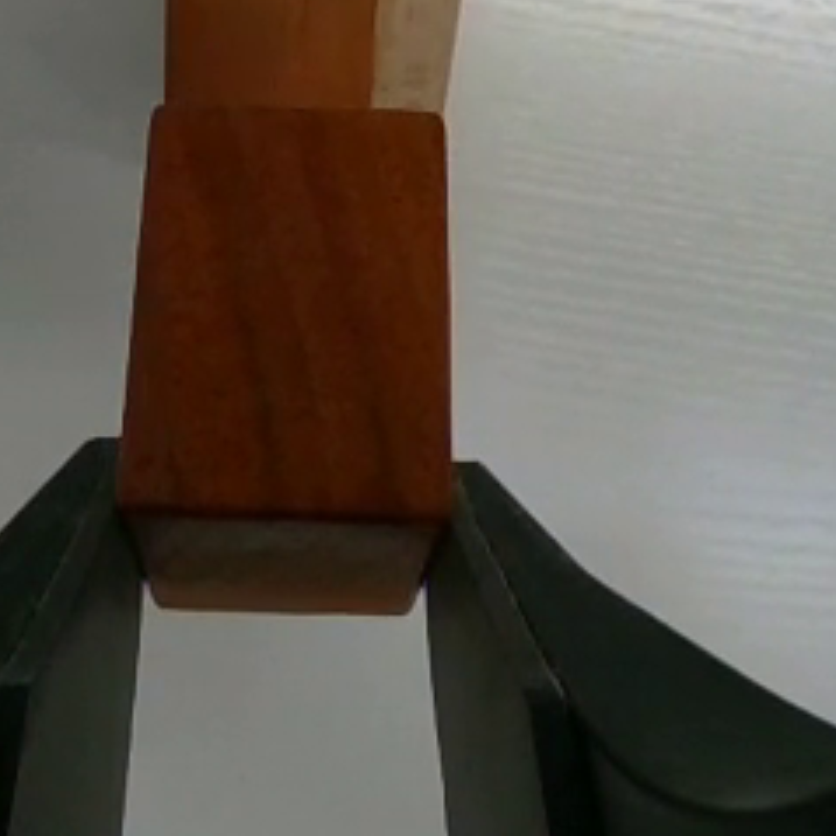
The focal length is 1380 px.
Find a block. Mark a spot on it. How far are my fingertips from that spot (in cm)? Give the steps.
Where the fingertips would meet: at (276, 476), depth ≈ 14.9 cm
Block: at (288, 470), depth ≈ 12.1 cm
Forward = object depth - fingertip depth = 12.1 - 14.9 = -2.8 cm
Right of the fingertips ≈ 0.2 cm
Down from the fingertips ≈ -0.4 cm
Total distance = √(forward² + right² + down²) = √((-2.8)² + 0.2² + (-0.4)²) = 2.8 cm
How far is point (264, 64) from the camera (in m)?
0.19
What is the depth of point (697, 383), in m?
0.32
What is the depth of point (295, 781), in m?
0.35
